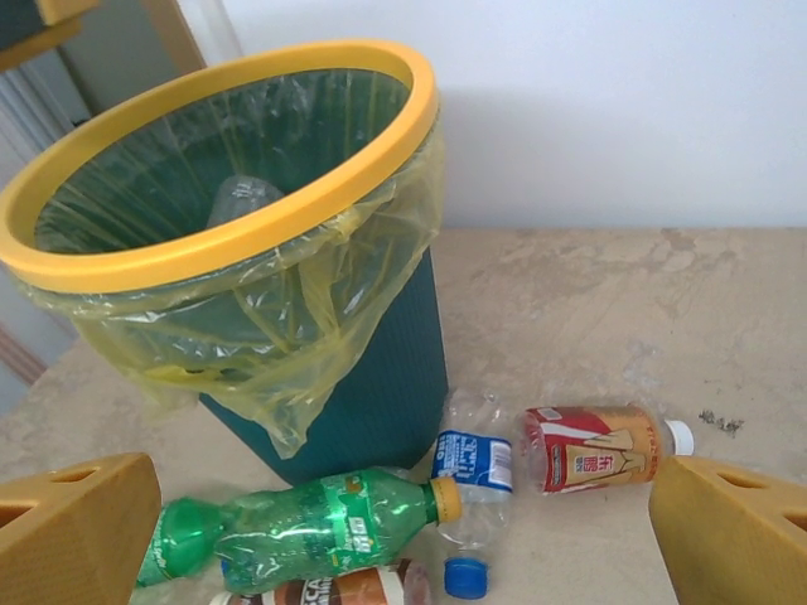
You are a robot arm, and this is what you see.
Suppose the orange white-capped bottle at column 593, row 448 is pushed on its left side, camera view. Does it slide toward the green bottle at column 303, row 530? No
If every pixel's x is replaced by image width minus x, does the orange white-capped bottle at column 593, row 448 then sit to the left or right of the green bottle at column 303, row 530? Left
